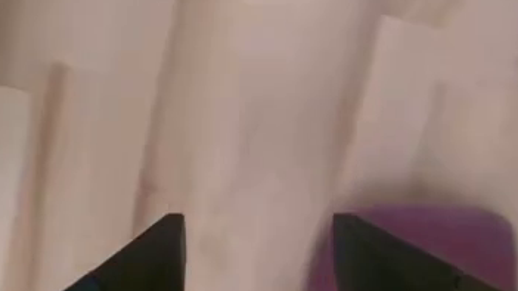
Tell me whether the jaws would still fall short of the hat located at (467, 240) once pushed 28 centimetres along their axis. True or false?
False
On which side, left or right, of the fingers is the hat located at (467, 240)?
right
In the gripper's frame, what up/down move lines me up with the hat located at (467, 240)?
Down by 9.5 centimetres
